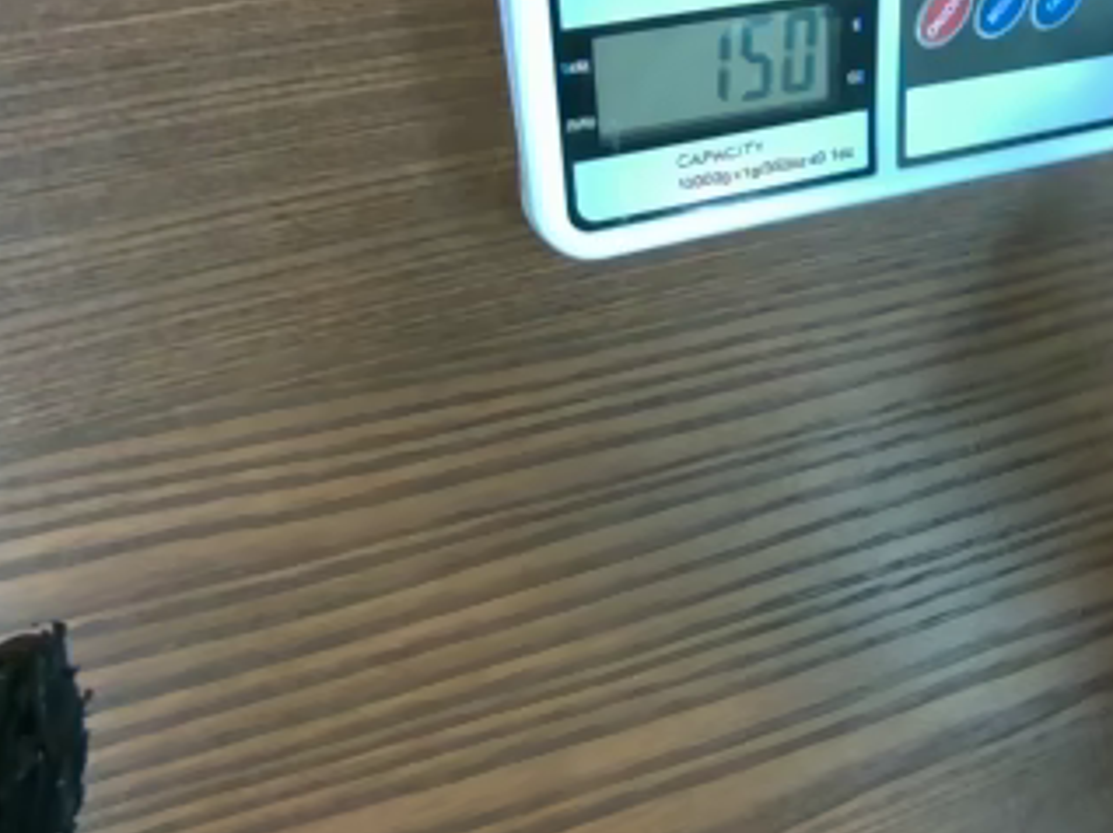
The width of the display is 1.8 cm.
Along the camera's viewing axis, the display is 21.5 cm out.
